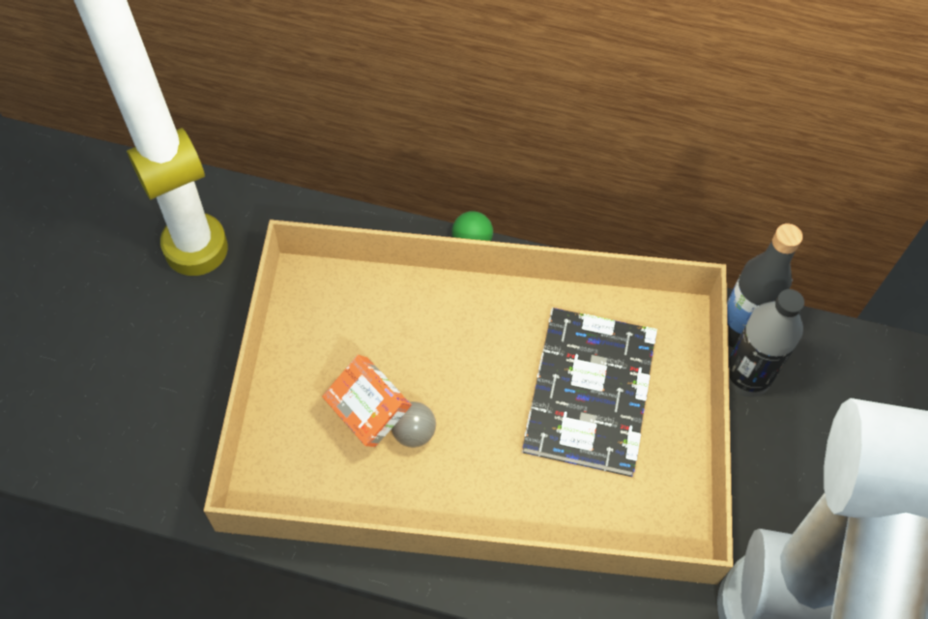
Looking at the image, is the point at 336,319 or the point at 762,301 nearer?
the point at 762,301

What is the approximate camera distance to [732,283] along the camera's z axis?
210.1 centimetres

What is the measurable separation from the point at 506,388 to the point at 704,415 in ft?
0.84

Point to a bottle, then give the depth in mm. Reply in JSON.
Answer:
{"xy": [766, 344], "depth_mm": 1278}

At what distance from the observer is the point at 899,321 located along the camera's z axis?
2.42 m

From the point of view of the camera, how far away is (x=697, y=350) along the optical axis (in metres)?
1.42

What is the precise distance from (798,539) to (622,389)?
0.36 metres

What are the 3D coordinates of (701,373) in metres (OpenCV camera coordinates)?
(0.310, 0.084, 1.406)

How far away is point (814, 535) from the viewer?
3.356ft

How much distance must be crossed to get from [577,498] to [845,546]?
43.4cm

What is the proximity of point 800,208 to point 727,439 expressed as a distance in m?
0.71

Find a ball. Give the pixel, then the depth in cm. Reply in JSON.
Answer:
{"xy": [473, 227], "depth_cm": 144.7}

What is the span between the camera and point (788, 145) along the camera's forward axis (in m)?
1.73

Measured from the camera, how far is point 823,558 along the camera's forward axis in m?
1.02

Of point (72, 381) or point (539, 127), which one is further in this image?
point (539, 127)

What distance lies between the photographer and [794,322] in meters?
1.26

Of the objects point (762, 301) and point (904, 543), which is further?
point (762, 301)

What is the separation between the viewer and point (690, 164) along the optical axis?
183.1 cm

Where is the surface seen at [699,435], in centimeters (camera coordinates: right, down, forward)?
(29.8, 16.0, 136.4)
